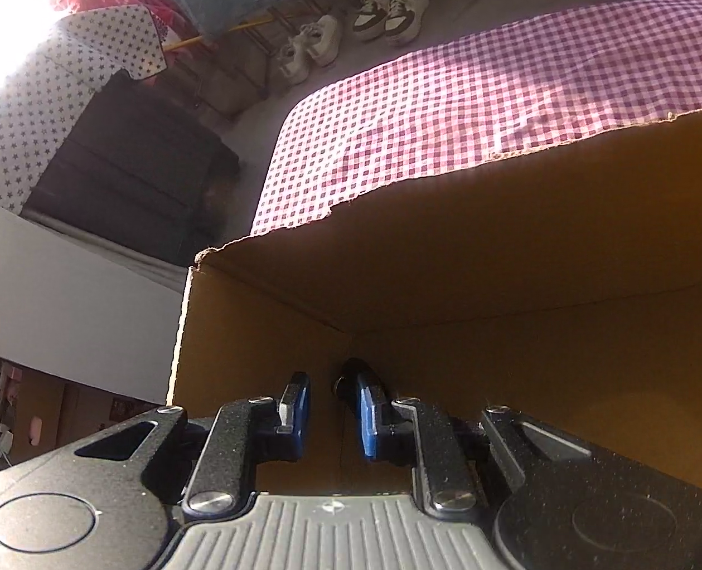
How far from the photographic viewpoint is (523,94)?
0.23 m

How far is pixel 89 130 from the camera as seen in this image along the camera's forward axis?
0.78 m

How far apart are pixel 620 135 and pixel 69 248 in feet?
2.98

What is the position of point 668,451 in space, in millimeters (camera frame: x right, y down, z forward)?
(127, 66, 120)

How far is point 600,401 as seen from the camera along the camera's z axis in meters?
0.14

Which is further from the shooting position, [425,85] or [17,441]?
[17,441]

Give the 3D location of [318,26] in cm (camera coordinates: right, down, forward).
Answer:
(-10.1, -85.9, 119.2)

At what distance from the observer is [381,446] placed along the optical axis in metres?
0.09

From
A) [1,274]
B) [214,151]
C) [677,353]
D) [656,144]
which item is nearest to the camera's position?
[656,144]

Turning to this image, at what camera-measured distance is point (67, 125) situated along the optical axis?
0.73m

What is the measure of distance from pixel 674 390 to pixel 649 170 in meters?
0.10

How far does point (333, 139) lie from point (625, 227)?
244mm

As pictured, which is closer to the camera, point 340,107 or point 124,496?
point 124,496

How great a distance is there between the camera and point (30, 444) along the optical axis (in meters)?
0.68

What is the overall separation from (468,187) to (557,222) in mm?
32

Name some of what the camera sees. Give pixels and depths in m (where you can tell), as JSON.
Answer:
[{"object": "dark cabinet", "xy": [125, 181], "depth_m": 0.889}, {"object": "fob", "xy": [349, 385]}]

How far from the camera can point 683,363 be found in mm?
127

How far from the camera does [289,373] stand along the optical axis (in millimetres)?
185
